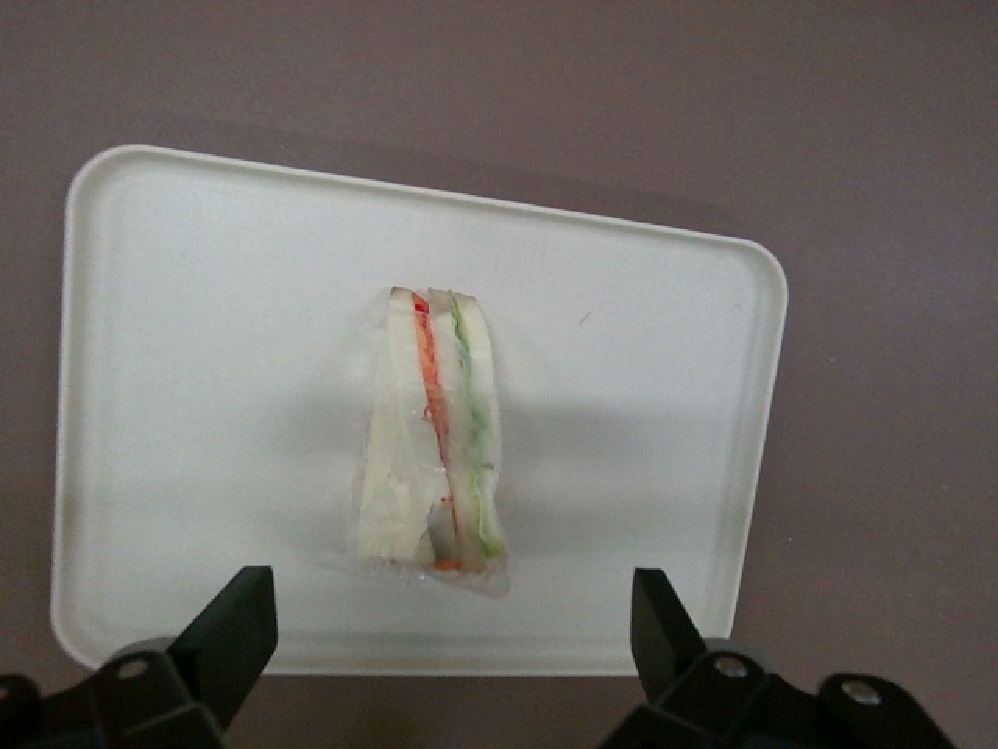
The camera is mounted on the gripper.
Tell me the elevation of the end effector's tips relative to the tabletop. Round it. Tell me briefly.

The tips are 16 cm up.

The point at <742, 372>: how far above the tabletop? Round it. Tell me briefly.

It's 0 cm up.

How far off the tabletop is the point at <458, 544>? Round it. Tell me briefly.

It's 2 cm up.

